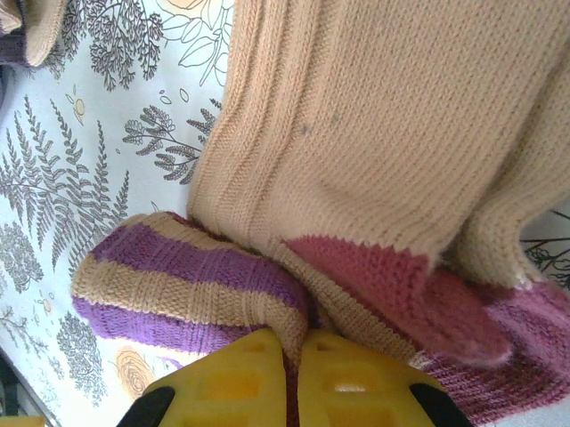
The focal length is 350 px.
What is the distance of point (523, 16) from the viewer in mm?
61

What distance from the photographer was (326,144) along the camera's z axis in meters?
0.08

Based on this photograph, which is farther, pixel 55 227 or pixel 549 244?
pixel 55 227

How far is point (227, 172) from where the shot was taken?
99mm

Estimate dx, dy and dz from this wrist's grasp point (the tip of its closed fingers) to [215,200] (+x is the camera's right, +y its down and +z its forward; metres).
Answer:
(-0.022, -0.039, 0.008)

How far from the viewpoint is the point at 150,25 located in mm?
124

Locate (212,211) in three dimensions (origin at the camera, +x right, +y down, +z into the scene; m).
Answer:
(-0.022, -0.001, 0.103)

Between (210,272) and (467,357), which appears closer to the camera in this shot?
(467,357)

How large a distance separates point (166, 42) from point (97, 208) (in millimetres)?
90

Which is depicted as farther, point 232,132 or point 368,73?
point 232,132

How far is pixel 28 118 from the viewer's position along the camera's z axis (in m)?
0.19

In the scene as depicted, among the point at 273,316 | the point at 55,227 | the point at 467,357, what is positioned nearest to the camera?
the point at 467,357

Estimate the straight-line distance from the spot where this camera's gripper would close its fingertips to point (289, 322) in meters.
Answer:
0.02

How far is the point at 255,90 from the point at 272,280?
0.05 m

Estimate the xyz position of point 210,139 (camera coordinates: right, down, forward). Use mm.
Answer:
(-23, -22, 102)

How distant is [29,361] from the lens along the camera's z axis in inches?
10.65

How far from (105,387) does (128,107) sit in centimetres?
16.4

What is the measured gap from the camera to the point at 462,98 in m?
0.07

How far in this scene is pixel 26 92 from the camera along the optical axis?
187 millimetres

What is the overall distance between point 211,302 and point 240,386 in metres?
0.02

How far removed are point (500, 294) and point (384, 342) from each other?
0.03 m

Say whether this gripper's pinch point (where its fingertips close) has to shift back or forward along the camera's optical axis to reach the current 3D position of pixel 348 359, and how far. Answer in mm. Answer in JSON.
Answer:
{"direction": "back", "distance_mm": 21}

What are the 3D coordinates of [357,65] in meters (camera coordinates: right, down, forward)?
(0.015, -0.033, 0.077)

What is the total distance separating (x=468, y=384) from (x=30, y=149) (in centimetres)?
23.6

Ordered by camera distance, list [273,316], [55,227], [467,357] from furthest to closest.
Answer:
1. [55,227]
2. [273,316]
3. [467,357]

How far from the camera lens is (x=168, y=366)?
0.16 metres

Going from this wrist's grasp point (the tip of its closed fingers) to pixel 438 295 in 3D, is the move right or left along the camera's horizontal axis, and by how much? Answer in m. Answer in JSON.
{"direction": "right", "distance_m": 0.027}
